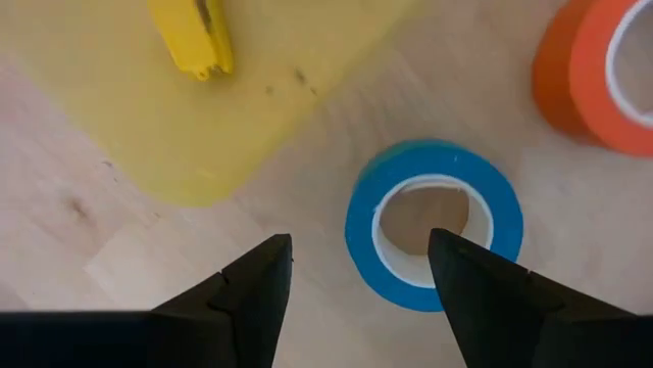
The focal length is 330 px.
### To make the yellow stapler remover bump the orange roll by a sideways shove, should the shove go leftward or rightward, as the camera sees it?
rightward

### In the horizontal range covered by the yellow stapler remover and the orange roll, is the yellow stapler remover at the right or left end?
left

